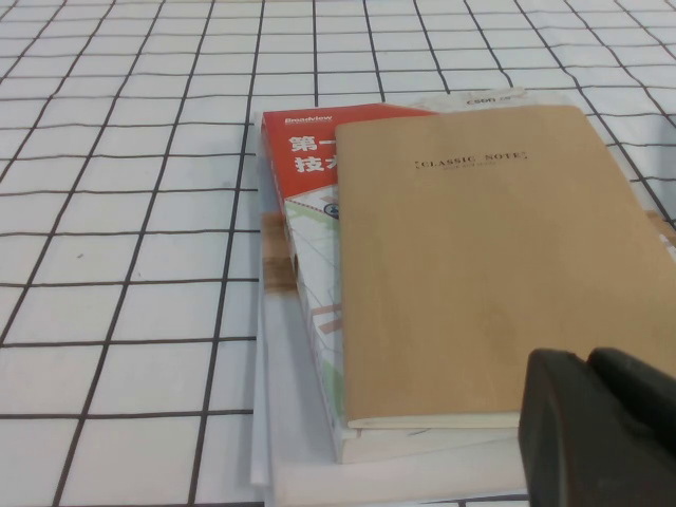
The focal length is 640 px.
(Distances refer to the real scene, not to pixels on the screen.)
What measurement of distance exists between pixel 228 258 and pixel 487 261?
0.132 m

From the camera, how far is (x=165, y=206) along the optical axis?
366 millimetres

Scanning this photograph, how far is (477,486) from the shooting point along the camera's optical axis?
0.230 m

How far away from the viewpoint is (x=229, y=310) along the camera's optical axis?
0.994ft

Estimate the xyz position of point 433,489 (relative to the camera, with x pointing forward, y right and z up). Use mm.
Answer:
(228, 36, -81)

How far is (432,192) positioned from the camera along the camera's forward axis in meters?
0.316

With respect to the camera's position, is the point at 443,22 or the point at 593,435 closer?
the point at 593,435

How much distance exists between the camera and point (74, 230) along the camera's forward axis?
0.351 meters

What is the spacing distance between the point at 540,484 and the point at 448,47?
48.0cm

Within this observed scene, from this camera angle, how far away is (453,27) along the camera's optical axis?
560 millimetres

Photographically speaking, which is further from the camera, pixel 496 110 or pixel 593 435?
pixel 496 110

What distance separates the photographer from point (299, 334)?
277 millimetres

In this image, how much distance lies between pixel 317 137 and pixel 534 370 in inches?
11.15

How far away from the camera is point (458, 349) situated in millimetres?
239

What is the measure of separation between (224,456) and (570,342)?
0.137 metres

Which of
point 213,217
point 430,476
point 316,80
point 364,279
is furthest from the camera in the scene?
point 316,80

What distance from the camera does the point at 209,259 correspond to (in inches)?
12.99

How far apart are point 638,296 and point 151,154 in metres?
0.292

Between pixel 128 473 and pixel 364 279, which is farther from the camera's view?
pixel 364 279

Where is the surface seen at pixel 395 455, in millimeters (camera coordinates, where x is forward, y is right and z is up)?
(234, 23, -70)

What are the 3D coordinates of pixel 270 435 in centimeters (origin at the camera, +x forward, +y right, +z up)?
(24.1, -2.3, -6.5)

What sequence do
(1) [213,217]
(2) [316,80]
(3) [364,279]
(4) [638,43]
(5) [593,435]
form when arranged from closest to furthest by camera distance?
(5) [593,435] → (3) [364,279] → (1) [213,217] → (2) [316,80] → (4) [638,43]

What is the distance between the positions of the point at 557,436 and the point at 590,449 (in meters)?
0.018
